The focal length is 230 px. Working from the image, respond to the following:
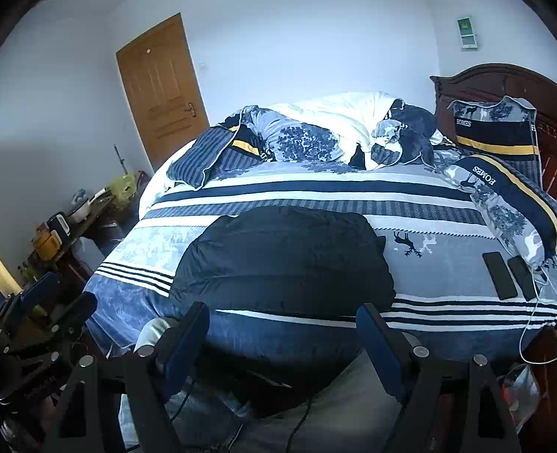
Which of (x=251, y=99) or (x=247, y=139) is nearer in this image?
(x=247, y=139)

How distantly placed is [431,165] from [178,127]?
250.4 centimetres

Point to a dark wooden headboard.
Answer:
(499,88)

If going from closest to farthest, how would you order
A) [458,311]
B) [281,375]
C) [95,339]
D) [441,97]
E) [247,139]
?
[458,311] < [281,375] < [95,339] < [247,139] < [441,97]

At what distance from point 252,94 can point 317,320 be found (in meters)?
2.17

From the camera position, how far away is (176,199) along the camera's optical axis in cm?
115.4

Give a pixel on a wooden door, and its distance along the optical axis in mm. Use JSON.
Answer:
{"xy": [161, 88], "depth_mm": 1990}

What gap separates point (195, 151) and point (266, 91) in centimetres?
117.7

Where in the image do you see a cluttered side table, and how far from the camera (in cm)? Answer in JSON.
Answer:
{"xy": [91, 219], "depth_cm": 134.0}

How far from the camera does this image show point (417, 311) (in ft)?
1.32

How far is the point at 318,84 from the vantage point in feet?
5.99

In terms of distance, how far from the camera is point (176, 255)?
2.348 feet

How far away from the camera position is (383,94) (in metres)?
1.07

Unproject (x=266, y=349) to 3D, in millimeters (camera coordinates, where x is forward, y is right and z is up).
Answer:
(461, -28, -278)

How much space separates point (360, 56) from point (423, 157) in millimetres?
1399

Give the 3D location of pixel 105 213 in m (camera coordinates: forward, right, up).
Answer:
(1.579, -1.521, 0.138)

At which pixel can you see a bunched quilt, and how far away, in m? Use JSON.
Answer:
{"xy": [332, 129], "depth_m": 1.046}

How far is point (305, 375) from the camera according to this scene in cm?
45.5

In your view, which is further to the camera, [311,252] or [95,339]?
[95,339]

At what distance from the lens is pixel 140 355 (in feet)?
0.23

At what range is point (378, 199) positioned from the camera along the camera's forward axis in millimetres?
766
